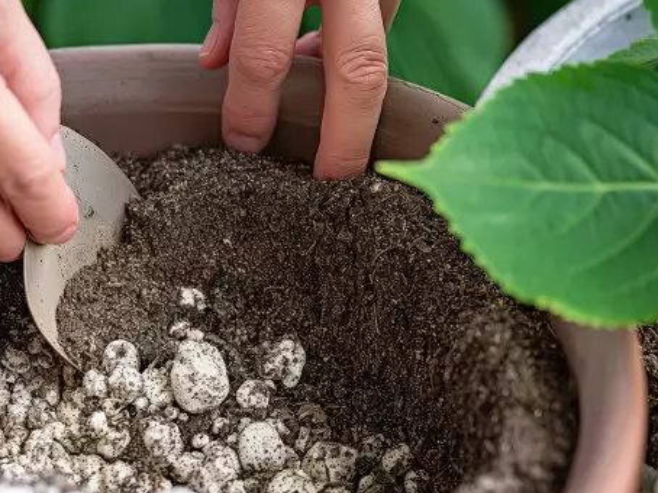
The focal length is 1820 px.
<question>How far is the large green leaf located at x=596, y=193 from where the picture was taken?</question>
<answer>60.5 cm</answer>
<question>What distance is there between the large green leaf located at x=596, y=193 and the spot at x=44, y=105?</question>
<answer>20.4 cm</answer>
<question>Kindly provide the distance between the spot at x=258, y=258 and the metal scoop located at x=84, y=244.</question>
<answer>7.4 cm</answer>
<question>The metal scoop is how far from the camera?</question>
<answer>76.7 cm</answer>
